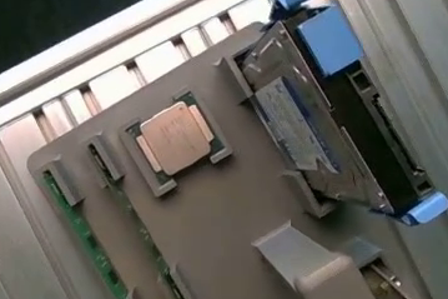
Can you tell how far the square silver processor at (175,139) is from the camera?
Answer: Looks like 13.9 in.
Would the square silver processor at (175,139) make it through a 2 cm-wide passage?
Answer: no
